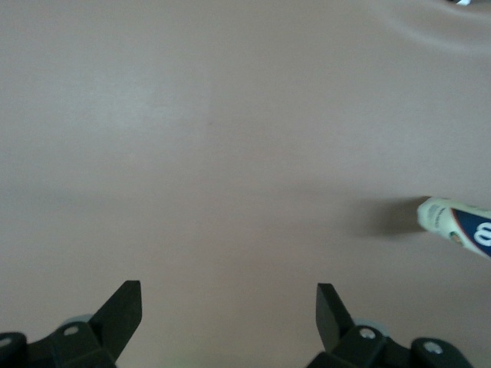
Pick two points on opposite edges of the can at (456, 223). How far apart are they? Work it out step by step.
True size ≈ 6.7 cm
Opposite edges: (452, 240), (462, 204)
Size in pixels = √((462 - 452)² + (240 - 204)²) = 37 px
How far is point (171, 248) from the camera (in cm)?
61.4
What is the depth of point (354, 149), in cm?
59.4
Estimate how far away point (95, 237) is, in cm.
60.7
